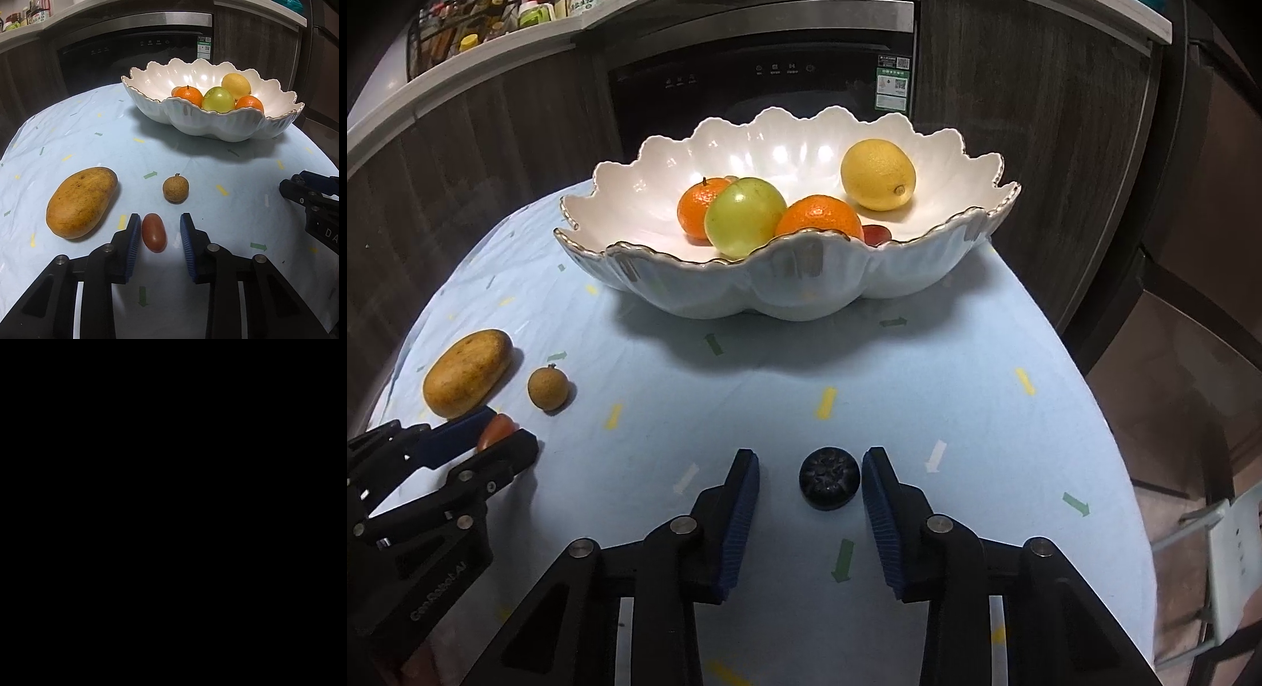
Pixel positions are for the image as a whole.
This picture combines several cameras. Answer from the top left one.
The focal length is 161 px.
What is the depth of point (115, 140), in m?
0.203
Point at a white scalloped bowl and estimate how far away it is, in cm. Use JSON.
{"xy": [214, 122], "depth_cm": 13.6}
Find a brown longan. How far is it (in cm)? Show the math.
Pixel: (176, 189)
Opposite edges: (166, 199), (186, 179)
Span in the image = sqrt((186 - 166)^2 + (199 - 179)^2) = 28 px
True span ≈ 2.4 cm
Depth = focal length * true span / span in the image = 161 * 2.4 / 28 = 13.8 cm
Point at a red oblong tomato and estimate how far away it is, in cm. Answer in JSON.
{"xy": [154, 232], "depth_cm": 10.9}
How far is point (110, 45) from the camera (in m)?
0.392
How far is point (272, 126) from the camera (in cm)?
12.9
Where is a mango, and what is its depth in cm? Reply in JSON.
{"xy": [81, 202], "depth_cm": 10.8}
